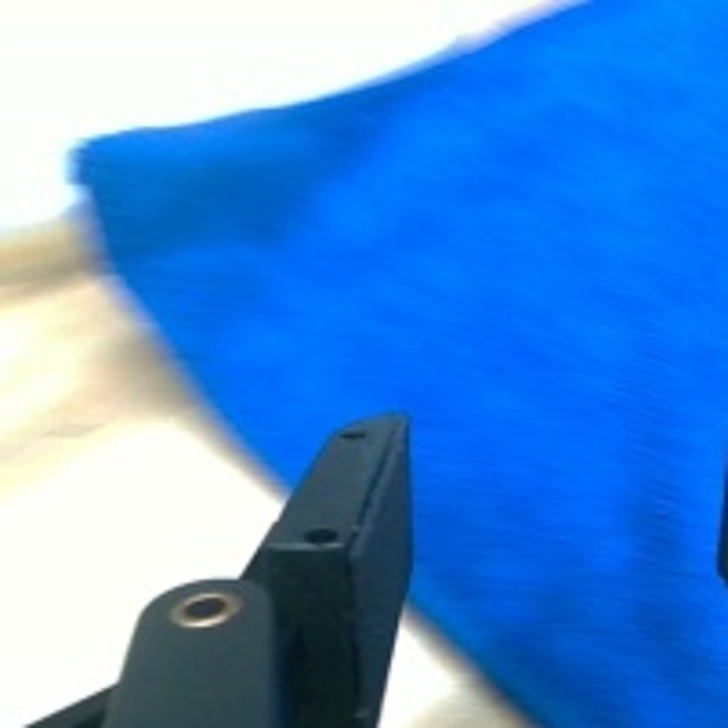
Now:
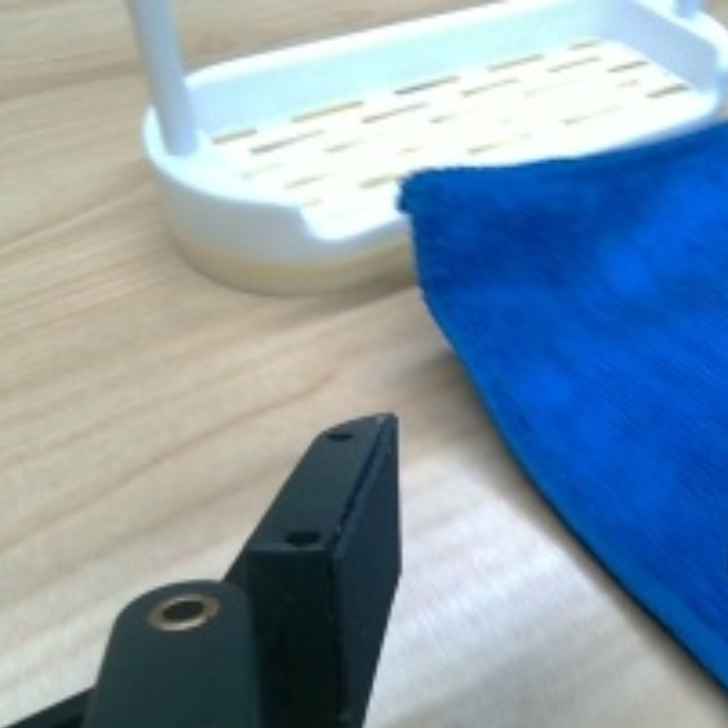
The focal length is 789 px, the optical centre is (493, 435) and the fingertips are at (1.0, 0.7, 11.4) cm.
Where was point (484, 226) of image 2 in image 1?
[178, 187]
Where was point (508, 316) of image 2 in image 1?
[217, 277]
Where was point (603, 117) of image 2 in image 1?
[309, 67]
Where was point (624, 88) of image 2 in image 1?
[335, 35]
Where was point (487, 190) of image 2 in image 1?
[177, 149]
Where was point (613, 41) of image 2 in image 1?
out of view
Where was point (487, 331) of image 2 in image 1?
[192, 296]
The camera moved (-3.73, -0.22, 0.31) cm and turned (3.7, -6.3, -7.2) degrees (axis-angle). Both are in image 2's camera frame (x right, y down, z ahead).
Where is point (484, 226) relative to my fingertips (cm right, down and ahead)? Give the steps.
Match in image 1: (178, 187)
Lens distortion: small
Corrected for the turn = (178, 187) rotated by (-3.7, 6.3, 7.2) degrees = (308, 219)
Disparity in x = 308 - 484 = -176 px
Pixels from centre = 308 - 493 = -185 px
Depth = (focal length * move right - pixels from centre * move ahead) / disparity = (789 * (-3.73) - (-185) * 0.31) / (-176) = (-2942.97 - (-57.35)) / (-176) = -2885.62 / (-176) = 16.4 cm
Right of the camera = (x - centre x) * depth / focal length = (484 - 493) * 16.4 / 789 = -0.2 cm
Down from the camera = (y - centre y) * depth / focal length = (226 - 435) * 16.4 / 789 = -4.3 cm
Offset = (right, down, depth) - fingertips = (-0.2, -4.3, 16.4) - (1.0, 0.7, 11.4) = (-1.2, -5.0, 5.0) cm
If I closed now, would that point be between the fingertips? no
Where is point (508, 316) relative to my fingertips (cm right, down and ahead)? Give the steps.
Match in image 1: (217, 277)
Lens distortion: small
Corrected for the turn = (217, 277) rotated by (-3.7, 6.3, 7.2) degrees = (331, 307)
Disparity in x = 331 - 508 = -177 px
Pixels from centre = 331 - 493 = -162 px
Depth = (focal length * move right - pixels from centre * move ahead) / disparity = (789 * (-3.73) - (-162) * 0.31) / (-177) = (-2942.97 - (-50.22)) / (-177) = -2892.75 / (-177) = 16.3 cm
Right of the camera = (x - centre x) * depth / focal length = (508 - 493) * 16.3 / 789 = 0.3 cm
Down from the camera = (y - centre y) * depth / focal length = (316 - 435) * 16.3 / 789 = -2.5 cm
Offset = (right, down, depth) - fingertips = (0.3, -2.5, 16.3) - (1.0, 0.7, 11.4) = (-0.7, -3.2, 4.9) cm
If I closed now, would that point be between the fingertips? no
